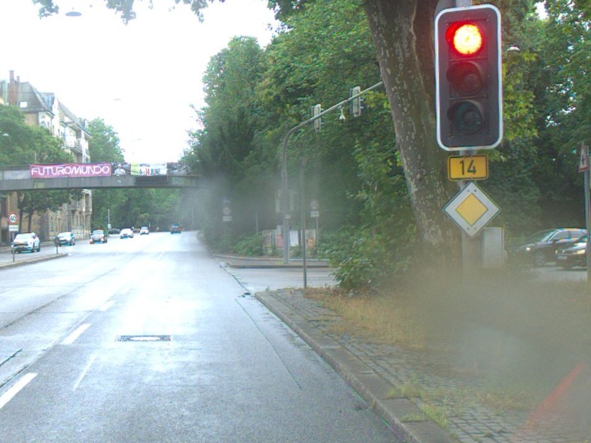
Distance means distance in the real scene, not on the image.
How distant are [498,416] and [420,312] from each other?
871 cm

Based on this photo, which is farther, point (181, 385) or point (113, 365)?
point (113, 365)

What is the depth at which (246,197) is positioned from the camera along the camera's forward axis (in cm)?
6287

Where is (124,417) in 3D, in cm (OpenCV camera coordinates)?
(-142, 156, 816)

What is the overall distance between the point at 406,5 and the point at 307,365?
13615 millimetres

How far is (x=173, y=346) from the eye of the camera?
13.2m

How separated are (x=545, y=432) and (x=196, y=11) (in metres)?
22.1

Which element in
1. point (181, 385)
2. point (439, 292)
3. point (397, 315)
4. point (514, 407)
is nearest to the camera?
point (514, 407)

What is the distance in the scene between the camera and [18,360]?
38.6 ft

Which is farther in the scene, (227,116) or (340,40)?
(227,116)

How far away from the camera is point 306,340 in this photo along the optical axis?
13.9 meters

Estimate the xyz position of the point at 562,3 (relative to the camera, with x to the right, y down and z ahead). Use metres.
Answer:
(7.38, -5.76, 28.53)

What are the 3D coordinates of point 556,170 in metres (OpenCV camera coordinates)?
(17.05, -3.23, 67.48)

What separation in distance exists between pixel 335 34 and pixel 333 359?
43884mm

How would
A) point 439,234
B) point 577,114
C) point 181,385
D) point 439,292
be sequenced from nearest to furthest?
point 181,385
point 439,292
point 439,234
point 577,114

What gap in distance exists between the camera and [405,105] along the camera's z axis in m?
22.9

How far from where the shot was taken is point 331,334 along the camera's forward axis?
13674 mm

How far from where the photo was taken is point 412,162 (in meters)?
22.9

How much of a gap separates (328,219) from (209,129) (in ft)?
49.8

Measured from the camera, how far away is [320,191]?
6157 centimetres

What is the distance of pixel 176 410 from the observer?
8.53 meters

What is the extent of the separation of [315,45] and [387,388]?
170 feet

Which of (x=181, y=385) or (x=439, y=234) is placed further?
(x=439, y=234)
